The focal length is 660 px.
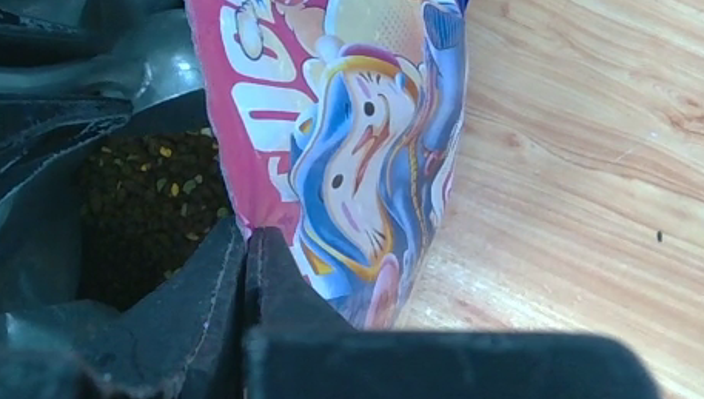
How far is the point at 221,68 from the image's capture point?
138mm

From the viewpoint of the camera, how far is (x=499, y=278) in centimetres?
44.8

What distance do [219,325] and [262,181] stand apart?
0.058m

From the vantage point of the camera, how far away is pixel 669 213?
43.3 cm

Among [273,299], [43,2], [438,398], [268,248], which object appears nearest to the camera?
[438,398]

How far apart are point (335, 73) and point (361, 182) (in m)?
0.031

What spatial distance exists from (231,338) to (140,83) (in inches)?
5.96

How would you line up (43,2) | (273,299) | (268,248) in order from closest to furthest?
1. (273,299)
2. (268,248)
3. (43,2)

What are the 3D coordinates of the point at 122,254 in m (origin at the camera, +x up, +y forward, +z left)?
(-0.032, 0.369, 0.131)

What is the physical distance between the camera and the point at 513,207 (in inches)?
17.40

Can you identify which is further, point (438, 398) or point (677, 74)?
point (677, 74)

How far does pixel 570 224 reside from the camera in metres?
0.440

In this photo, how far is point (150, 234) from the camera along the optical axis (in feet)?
1.212

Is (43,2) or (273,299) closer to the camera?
(273,299)

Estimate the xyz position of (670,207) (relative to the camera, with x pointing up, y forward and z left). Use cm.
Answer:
(-0.4, 43.3, -19.5)

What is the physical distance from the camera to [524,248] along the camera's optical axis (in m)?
0.444

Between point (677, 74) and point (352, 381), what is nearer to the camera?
point (352, 381)

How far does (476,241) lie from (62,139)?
0.305m

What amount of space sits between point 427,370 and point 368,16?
0.168m

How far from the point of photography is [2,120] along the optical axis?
163 mm

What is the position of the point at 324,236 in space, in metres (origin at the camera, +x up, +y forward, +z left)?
(-0.009, 0.164, 0.007)

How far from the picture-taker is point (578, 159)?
43.5 centimetres
